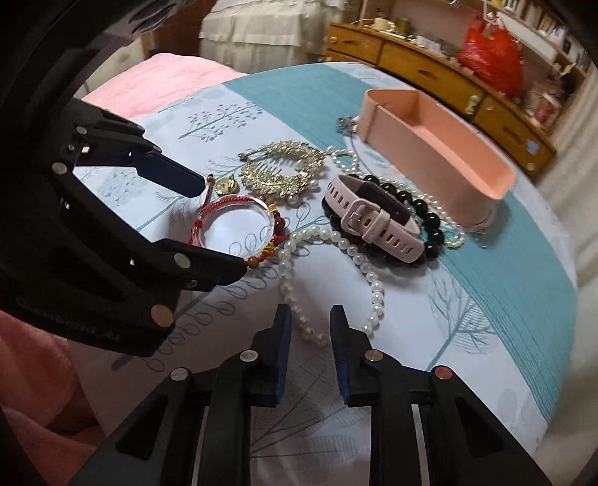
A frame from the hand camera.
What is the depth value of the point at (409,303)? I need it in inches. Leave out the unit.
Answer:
5
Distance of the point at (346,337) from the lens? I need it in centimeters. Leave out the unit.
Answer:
9
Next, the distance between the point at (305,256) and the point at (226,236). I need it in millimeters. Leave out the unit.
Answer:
57
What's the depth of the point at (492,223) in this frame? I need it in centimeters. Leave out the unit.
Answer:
19
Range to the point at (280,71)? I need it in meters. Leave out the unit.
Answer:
0.31
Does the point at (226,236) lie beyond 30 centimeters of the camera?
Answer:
No
